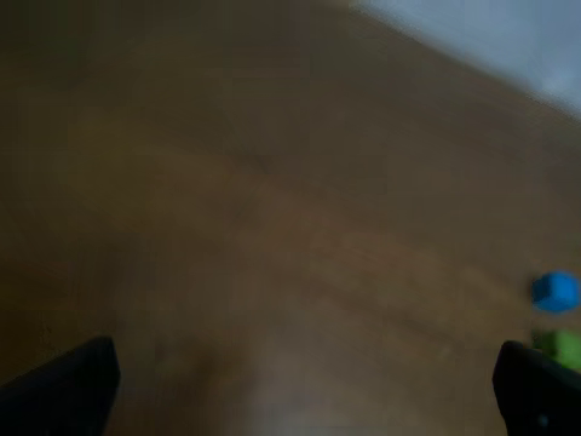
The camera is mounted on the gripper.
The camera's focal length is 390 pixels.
Question: Estimate the distance from the camera to the blue cube at x=554, y=291. Give it in m. No need to be exact. Leave out the unit.
Answer: 0.35

Question: Quick one: depth of the point at x=320, y=254 (m)? No need to be exact. Leave out the unit.
Answer: 0.32

Question: Is the point at x=202, y=396 more than 0.3 meters from where the picture was taken? Yes or no?
Answer: No

Question: Measure how much further back the point at x=538, y=114 is relative to the point at x=179, y=288. Give it in m. No need to be exact. Leave out the unit.
Answer: 0.27

Question: Next: the point at x=72, y=314 or the point at x=441, y=167, which is closer to the camera?
Answer: point at x=72, y=314

Question: From the camera, how far is the point at x=145, y=39 (m)? No need to be exact. Leave out the unit.
Answer: 0.40

